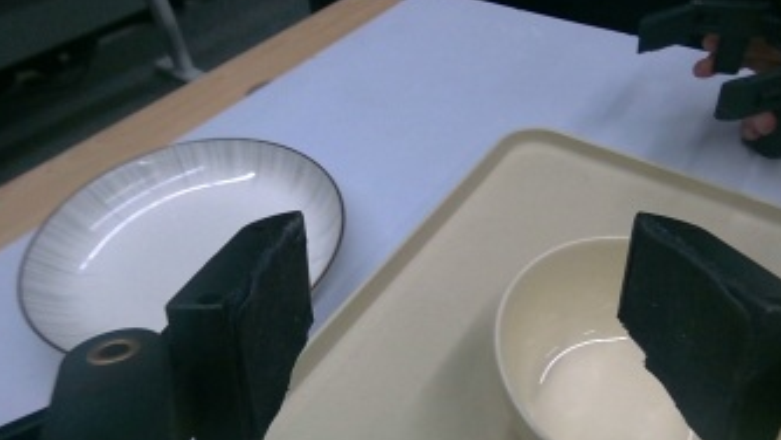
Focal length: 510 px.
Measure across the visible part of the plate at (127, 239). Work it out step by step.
Actual size ≈ 18.2 cm
Opposite edges: (19, 280), (337, 187)
Size in pixels = √((337 - 19)² + (280 - 187)²) = 331 px
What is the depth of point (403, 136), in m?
0.408
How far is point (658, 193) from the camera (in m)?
0.356
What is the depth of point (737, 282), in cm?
7.6
